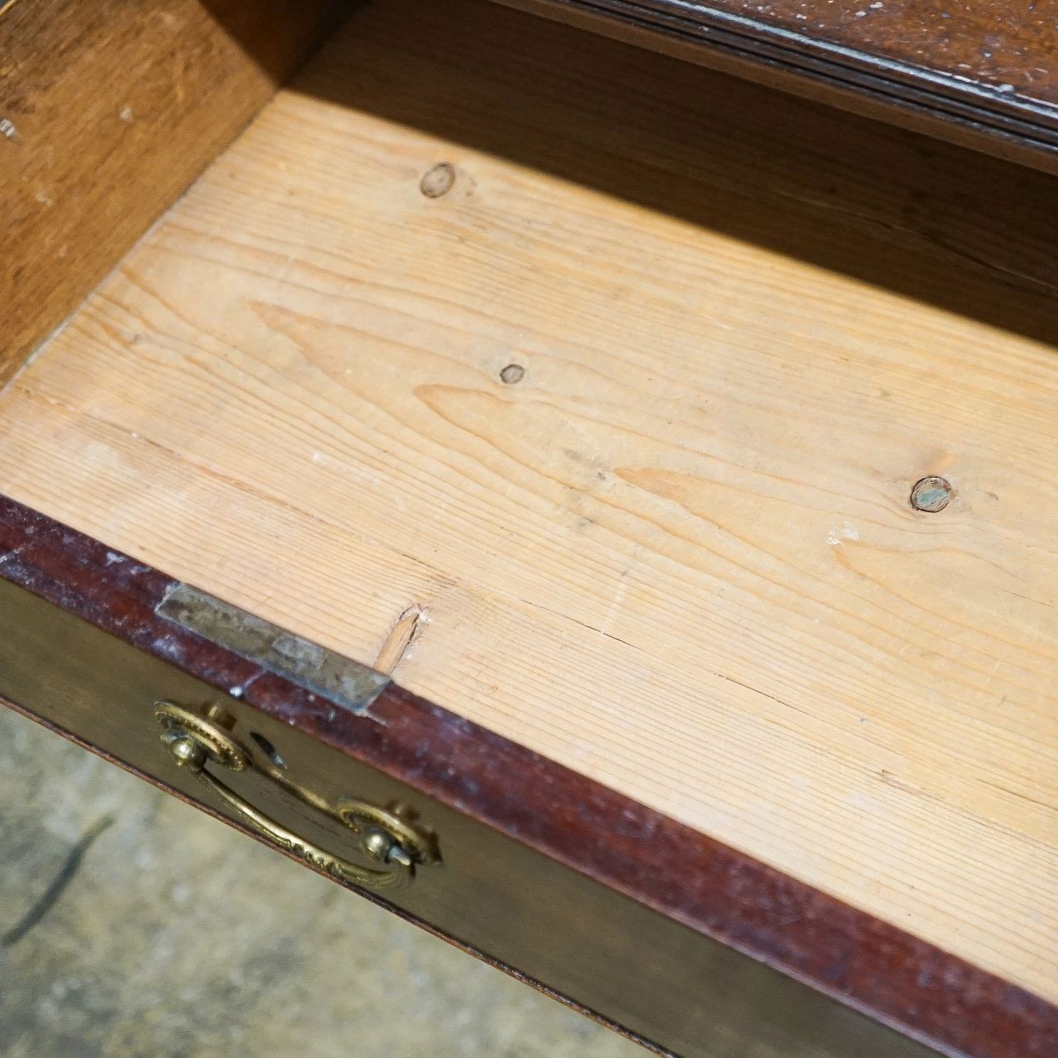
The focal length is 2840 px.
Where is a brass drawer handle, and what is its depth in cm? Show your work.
Pixel: (352, 814)
Edges: (151, 714), (414, 874)
Size in the image = sqrt((414 - 151)^2 + (874 - 714)^2) = 308 px
Physical size ≈ 8.2 cm
Distance = focal length * physical size / size in the image = 2840 * 8.2 / 308 = 75.6 cm
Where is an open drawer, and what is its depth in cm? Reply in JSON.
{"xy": [635, 533], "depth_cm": 85.0}
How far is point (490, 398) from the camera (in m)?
0.89
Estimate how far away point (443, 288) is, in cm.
91.6
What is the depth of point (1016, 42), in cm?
73.5
